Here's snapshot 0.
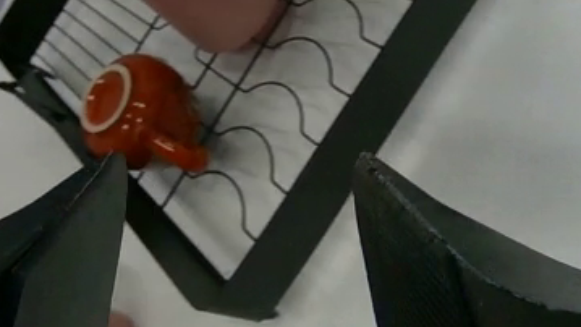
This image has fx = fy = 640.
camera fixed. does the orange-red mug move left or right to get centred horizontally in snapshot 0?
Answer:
right
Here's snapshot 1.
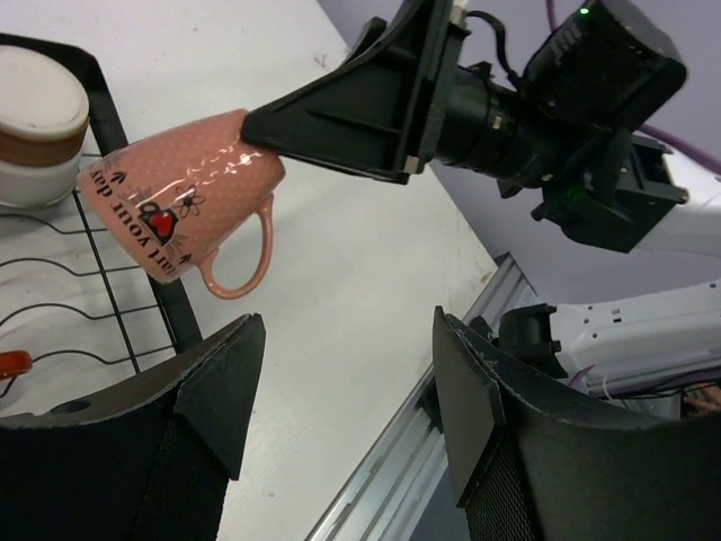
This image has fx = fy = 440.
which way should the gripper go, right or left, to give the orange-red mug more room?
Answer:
right
